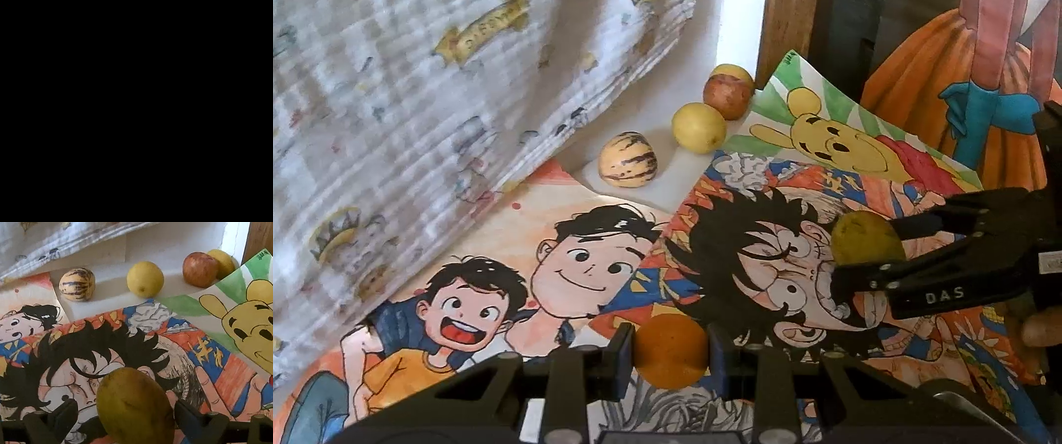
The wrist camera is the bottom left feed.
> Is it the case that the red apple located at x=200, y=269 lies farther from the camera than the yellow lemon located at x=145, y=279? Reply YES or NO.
YES
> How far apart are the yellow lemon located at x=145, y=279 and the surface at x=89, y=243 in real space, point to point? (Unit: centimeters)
Around 10.5 cm
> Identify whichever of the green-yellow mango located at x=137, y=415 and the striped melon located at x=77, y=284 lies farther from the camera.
The striped melon
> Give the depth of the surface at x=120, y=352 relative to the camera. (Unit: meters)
Around 0.236 m
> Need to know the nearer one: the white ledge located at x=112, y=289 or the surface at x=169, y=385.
The surface at x=169, y=385
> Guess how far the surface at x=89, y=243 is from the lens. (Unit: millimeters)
Around 306 mm
